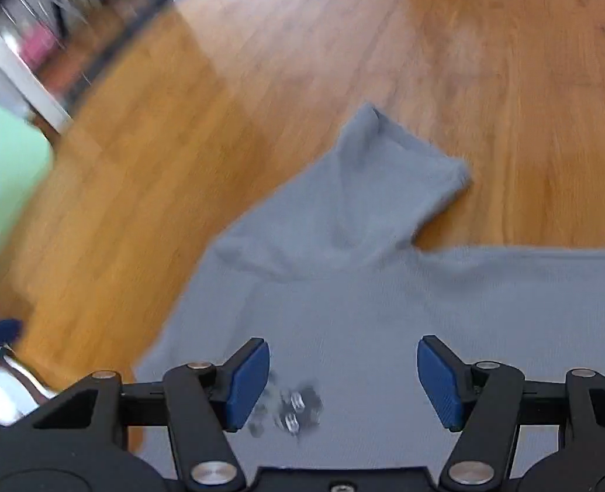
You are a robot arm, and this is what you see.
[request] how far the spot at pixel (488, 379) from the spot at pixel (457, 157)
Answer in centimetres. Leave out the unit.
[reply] 38.7
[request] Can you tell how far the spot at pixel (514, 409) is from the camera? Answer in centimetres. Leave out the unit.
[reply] 7.2
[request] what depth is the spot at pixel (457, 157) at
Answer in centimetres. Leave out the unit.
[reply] 43.4
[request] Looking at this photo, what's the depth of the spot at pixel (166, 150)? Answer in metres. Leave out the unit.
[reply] 0.669
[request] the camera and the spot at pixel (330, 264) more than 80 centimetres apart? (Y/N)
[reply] N
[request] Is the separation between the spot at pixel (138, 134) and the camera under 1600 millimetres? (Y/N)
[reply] Y
